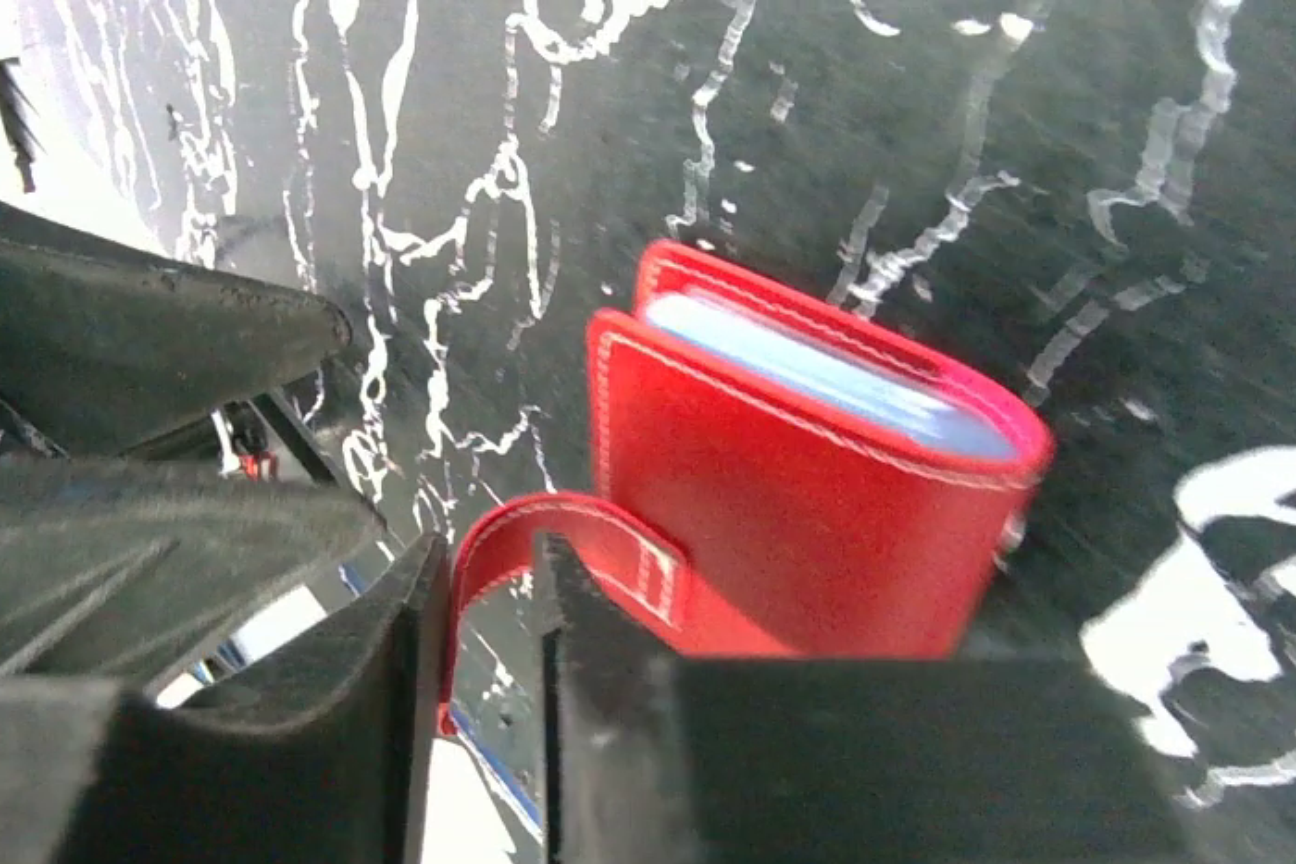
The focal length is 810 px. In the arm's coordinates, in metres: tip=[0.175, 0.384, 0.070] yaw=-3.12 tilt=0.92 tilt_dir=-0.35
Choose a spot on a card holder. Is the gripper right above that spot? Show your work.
Card holder: at (785, 535)
Where the gripper would land: (590, 492)
Gap right in the image ~ 0.041 m
Gap up in the image ~ 0.013 m (as if seen from straight overhead; perspective puts the point's pixel below the landing spot)
Image right, in the arm's axes = (cos(yaw), sin(yaw)) = (cos(-3.12), sin(-3.12)) = (-1.000, -0.022)
Image up, in the arm's axes = (-sin(yaw), cos(yaw)) = (0.022, -1.000)
Move = gap right * image right + gap up * image up = 0.041 * (-1.000, -0.022) + 0.013 * (0.022, -1.000) = (-0.041, -0.014) m
Target = tip + move = (0.175, 0.384) + (-0.041, -0.014) = (0.134, 0.370) m
Length of the move = sqrt((-0.041)**2 + (-0.014)**2) = 0.043 m
Lined up (within 0.02 m)? 0.043 >= 0.02, so no
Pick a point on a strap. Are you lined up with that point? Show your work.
Strap: at (497, 563)
Where the gripper would land: (590, 492)
Gap right in the image ~ -0.009 m
Gap up in the image ~ -0.015 m
Image right, in the arm's axes = (cos(yaw), sin(yaw)) = (cos(-3.12), sin(-3.12)) = (-1.000, -0.022)
Image up, in the arm's axes = (-sin(yaw), cos(yaw)) = (0.022, -1.000)
Move = gap right * image right + gap up * image up = -0.009 * (-1.000, -0.022) + (-0.015) * (0.022, -1.000) = (0.009, 0.015) m
Target = tip + move = (0.175, 0.384) + (0.009, 0.015) = (0.184, 0.399) m
Length of the move = sqrt(0.009**2 + 0.015**2) = 0.017 m
Lined up (within 0.02 m)? 0.017 < 0.02, so yes
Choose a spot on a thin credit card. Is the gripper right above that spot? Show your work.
Thin credit card: at (748, 341)
Where the gripper would land: (590, 492)
Gap right in the image ~ 0.023 m
Gap up in the image ~ 0.040 m
Image right, in the arm's axes = (cos(yaw), sin(yaw)) = (cos(-3.12), sin(-3.12)) = (-1.000, -0.022)
Image up, in the arm's axes = (-sin(yaw), cos(yaw)) = (0.022, -1.000)
Move = gap right * image right + gap up * image up = 0.023 * (-1.000, -0.022) + 0.040 * (0.022, -1.000) = (-0.022, -0.041) m
Target = tip + move = (0.175, 0.384) + (-0.022, -0.041) = (0.153, 0.343) m
Length of the move = sqrt((-0.022)**2 + (-0.041)**2) = 0.047 m
Lined up (within 0.02 m)? 0.047 >= 0.02, so no
